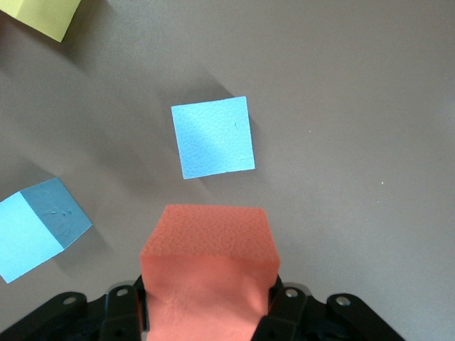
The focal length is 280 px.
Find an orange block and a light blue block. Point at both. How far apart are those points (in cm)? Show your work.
Orange block: pixel (208, 263), depth ≈ 11.5 cm
Light blue block: pixel (213, 138), depth ≈ 22.0 cm
Gap across the image ≈ 6.6 cm
Depth gap = 22.0 - 11.5 = 10.5 cm
Straight-line distance = √(gap across the image² + depth gap²) = √(6.6² + 10.5²) = 12.4 cm
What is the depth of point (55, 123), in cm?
26.9
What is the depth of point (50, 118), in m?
0.268
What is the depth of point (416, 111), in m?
0.288
